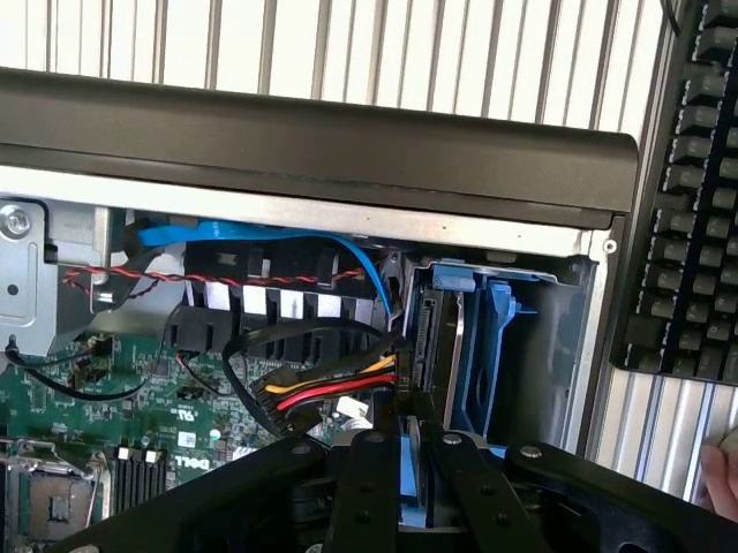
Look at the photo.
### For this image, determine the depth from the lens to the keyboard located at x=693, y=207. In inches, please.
11.8 in.

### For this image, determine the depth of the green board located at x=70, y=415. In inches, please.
13.6 in.

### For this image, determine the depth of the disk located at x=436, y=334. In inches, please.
7.6 in.

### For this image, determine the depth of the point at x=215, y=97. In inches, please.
6.7 in.

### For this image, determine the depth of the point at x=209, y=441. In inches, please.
13.6 in.

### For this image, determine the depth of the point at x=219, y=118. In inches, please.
6.6 in.

